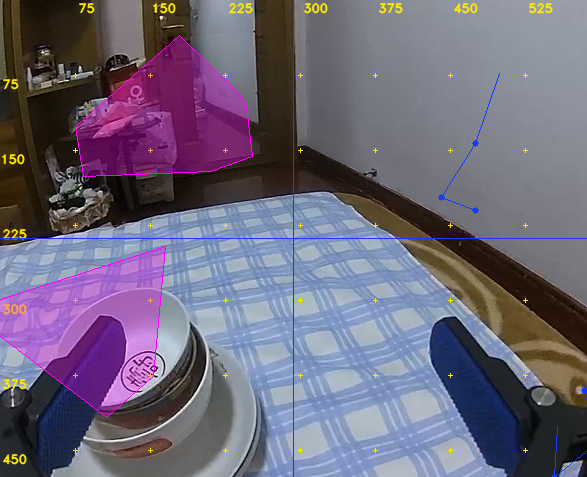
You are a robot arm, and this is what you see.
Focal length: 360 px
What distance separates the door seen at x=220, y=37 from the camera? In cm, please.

190.4 cm

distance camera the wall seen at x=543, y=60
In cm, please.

80.4 cm

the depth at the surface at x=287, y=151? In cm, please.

239.0 cm

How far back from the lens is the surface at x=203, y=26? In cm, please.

182.6 cm

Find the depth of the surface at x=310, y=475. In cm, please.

22.5 cm

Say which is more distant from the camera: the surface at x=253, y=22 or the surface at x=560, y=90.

the surface at x=253, y=22

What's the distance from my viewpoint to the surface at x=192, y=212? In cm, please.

63.6 cm

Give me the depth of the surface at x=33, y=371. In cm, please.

29.7 cm

